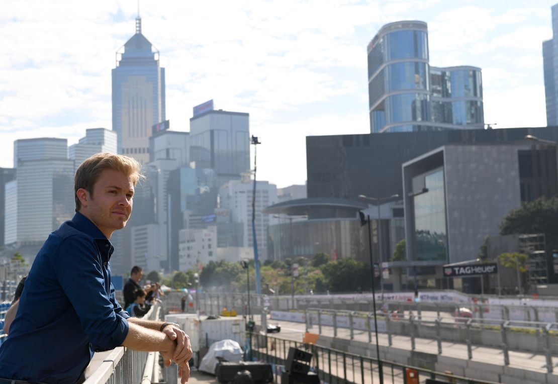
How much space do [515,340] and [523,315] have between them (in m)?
9.09

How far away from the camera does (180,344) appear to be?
319cm

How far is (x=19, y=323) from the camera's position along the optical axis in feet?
9.51

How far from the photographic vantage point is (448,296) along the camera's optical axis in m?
57.1

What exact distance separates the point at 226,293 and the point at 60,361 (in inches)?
2049

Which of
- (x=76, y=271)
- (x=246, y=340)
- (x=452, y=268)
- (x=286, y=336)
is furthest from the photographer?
(x=452, y=268)

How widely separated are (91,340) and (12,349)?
12.3 inches

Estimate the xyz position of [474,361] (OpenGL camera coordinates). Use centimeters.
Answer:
(590, -511, -2147)

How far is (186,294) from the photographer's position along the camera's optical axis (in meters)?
59.9

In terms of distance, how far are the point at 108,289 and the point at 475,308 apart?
30777 mm

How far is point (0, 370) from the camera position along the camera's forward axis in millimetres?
2850

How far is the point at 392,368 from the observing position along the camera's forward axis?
14.6m

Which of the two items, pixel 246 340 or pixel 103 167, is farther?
pixel 246 340

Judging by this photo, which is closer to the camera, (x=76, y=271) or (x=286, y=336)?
(x=76, y=271)

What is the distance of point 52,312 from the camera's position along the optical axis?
288 centimetres

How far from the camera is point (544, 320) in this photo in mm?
28219

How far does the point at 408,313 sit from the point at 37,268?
3982cm

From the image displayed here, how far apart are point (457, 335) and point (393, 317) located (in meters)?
5.72

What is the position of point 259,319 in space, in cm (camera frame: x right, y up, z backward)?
(-148, -953, -5319)

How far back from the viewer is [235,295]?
5328 centimetres

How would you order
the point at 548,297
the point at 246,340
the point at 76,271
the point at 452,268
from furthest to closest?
the point at 452,268 → the point at 548,297 → the point at 246,340 → the point at 76,271

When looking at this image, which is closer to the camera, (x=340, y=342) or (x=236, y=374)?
(x=236, y=374)

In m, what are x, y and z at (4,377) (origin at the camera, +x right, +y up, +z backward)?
(-1.09, -0.74, -2.83)
